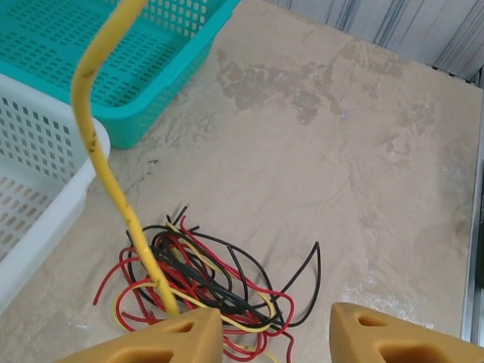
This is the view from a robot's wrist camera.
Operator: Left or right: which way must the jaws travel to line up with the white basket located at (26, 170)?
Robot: left
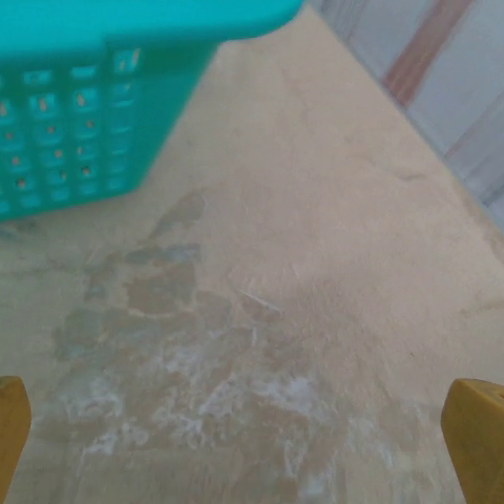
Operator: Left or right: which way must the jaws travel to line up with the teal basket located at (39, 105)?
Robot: left
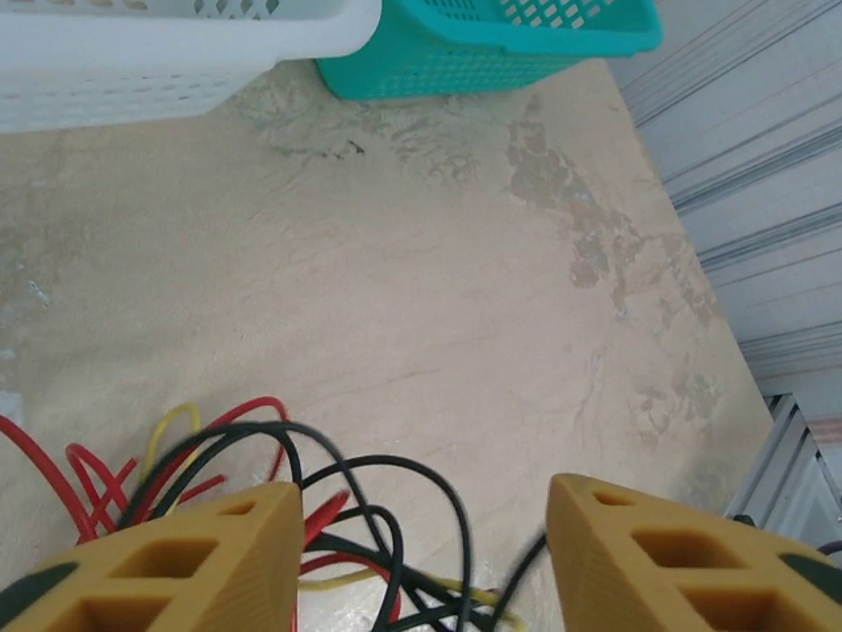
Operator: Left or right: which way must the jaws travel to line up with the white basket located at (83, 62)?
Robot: left
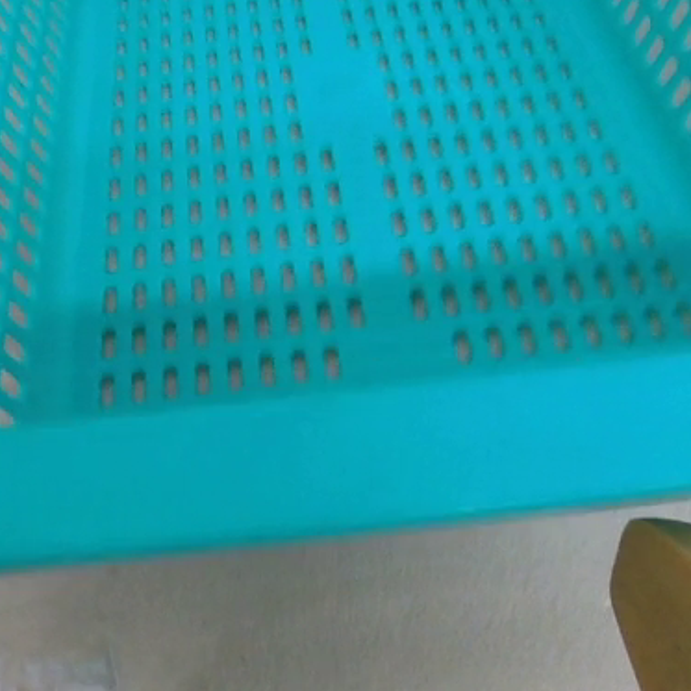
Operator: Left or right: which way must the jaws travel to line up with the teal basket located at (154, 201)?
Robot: left
